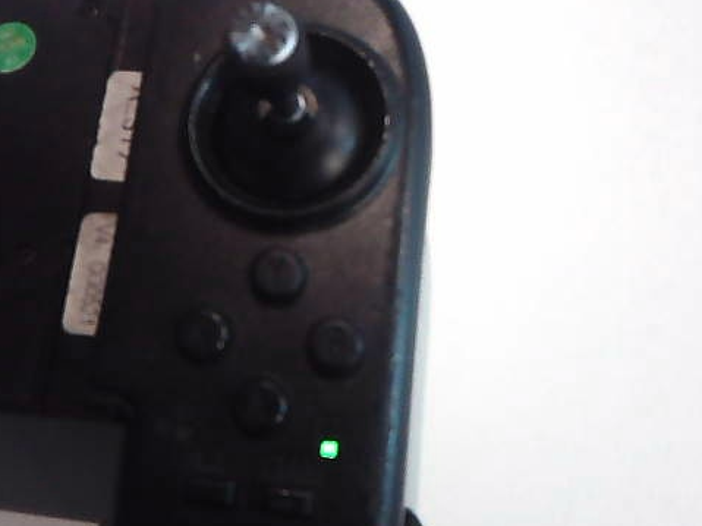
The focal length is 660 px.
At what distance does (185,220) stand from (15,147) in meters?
0.039

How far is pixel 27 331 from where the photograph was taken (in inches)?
4.23

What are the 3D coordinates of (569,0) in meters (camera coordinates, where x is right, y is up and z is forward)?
(0.045, 0.054, 0.142)

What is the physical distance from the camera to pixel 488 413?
0.131m

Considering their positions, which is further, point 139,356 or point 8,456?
point 8,456

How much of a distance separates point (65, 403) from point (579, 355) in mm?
94

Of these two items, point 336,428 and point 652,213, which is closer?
point 336,428

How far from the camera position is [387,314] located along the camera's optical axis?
9.5 cm

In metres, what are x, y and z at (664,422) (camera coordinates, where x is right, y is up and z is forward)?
(0.060, -0.030, 0.129)

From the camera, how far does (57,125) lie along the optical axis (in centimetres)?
11.6

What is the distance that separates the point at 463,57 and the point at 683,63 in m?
0.043

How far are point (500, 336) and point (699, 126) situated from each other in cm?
5.7

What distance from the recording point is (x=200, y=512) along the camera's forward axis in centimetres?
8.9

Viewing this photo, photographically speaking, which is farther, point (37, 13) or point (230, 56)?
point (37, 13)

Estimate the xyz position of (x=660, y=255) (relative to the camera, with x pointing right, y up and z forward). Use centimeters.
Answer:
(6.0, 0.1, 13.3)

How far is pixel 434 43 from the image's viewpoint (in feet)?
0.468

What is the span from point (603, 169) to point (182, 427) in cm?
9.6

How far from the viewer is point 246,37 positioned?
0.091 meters

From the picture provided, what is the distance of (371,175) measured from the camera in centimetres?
9.8

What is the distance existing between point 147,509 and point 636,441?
0.091 m

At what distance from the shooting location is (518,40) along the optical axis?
0.464ft
